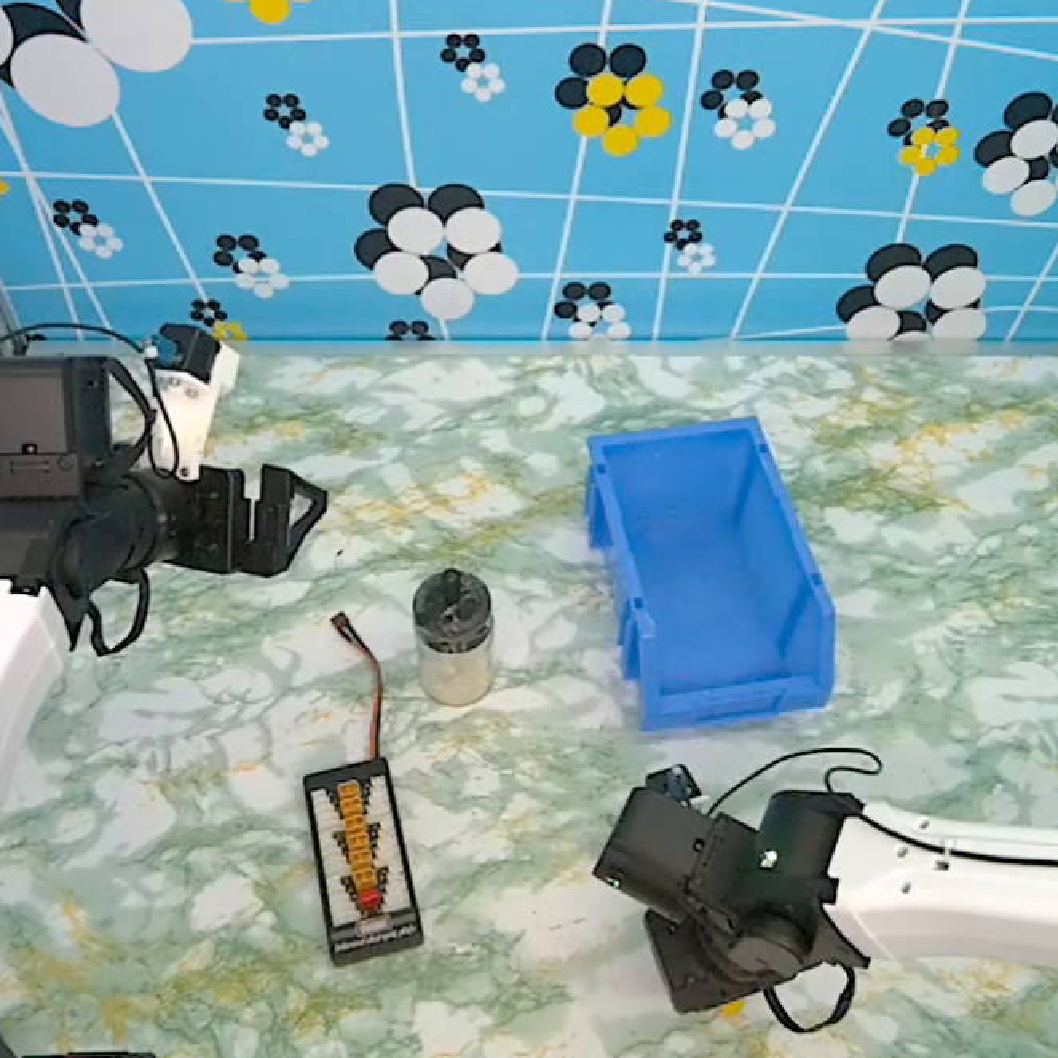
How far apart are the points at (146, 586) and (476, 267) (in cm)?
58.6
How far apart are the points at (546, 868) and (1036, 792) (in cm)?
39.0
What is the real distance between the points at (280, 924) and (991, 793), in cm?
55.5
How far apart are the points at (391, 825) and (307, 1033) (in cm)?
15.1
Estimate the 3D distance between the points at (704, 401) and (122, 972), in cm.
72.2
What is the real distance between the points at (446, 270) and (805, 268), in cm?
36.6
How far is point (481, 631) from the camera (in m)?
0.900
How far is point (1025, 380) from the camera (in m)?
1.196
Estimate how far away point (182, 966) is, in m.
0.842
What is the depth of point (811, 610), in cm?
91.7
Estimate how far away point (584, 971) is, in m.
0.845
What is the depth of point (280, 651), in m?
1.006
